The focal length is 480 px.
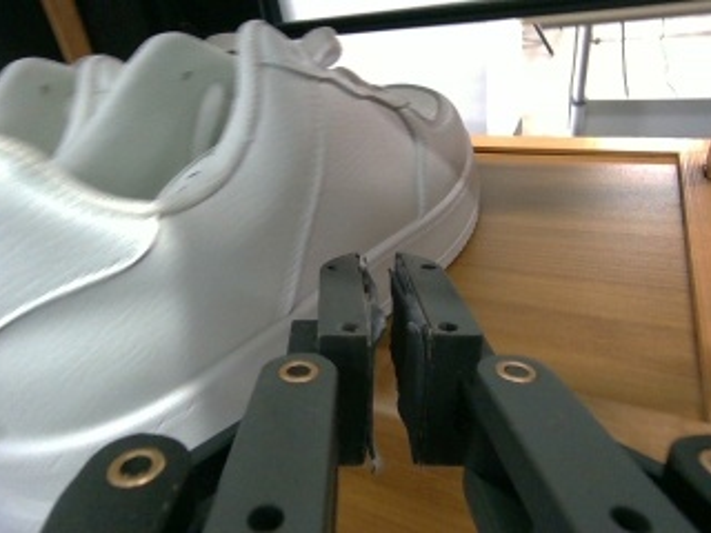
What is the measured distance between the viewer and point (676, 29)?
2.01 metres

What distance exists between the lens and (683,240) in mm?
208

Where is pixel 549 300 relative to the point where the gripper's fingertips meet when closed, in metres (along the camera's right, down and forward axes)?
(0.071, 0.007, 0.079)

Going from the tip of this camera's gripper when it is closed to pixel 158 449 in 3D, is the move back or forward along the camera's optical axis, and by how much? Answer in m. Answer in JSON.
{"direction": "back", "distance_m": 0.055}

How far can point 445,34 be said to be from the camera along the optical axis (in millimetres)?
1634

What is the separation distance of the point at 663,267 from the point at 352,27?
1.15 meters

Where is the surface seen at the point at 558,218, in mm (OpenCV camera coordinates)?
(98, -23, 237)

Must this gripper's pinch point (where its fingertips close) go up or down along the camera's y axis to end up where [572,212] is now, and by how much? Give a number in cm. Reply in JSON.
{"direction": "up", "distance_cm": 3.3}

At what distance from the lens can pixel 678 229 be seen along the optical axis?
21.5cm

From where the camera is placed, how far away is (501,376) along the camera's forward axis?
0.07m

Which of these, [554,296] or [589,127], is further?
[589,127]

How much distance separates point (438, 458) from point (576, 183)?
0.23 m

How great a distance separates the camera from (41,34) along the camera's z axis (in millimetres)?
1083

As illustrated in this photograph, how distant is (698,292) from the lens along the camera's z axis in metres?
0.18

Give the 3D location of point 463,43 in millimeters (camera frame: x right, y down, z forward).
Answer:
(361, -752, 1634)

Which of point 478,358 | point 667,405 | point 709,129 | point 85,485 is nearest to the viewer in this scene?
point 85,485

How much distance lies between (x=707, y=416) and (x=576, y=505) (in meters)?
0.12

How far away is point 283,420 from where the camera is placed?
0.06 meters

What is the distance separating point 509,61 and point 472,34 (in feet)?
1.74

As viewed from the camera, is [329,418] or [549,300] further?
[549,300]

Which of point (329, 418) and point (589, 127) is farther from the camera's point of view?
point (589, 127)

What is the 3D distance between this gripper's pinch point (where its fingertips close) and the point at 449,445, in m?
0.04

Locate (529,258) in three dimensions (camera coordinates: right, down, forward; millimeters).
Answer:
(77, -3, 216)

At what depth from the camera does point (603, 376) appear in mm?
158

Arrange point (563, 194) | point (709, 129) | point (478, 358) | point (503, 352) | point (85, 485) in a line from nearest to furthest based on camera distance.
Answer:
1. point (85, 485)
2. point (478, 358)
3. point (503, 352)
4. point (563, 194)
5. point (709, 129)

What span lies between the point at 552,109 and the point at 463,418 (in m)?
2.88
